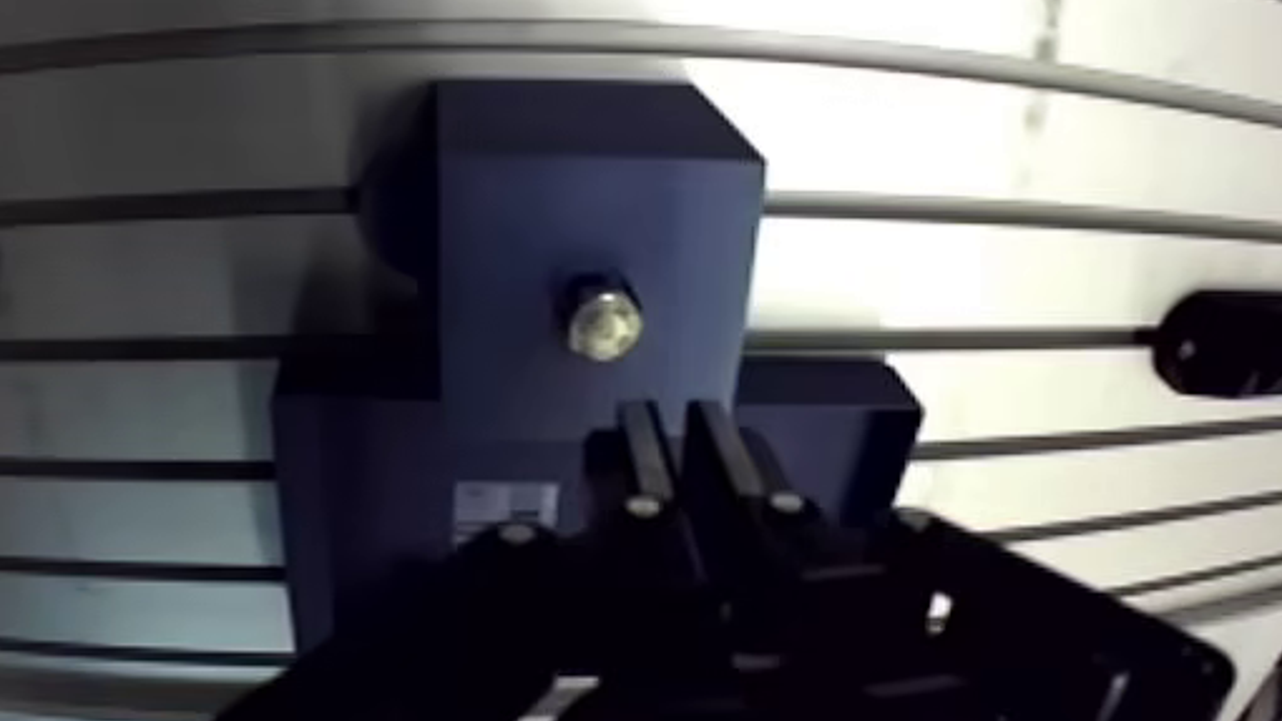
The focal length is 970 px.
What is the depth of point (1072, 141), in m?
0.283
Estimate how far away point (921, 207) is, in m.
0.299
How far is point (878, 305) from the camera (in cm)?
31.2
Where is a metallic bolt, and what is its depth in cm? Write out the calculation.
Location: (604, 317)
Edge pixels: (566, 322), (642, 322)
Span in the image = 642 - 566 = 76 px
Physical span ≈ 1.8 cm
Depth = focal length × physical span / span in the image = 970 × 1.8 / 76 = 23.0 cm
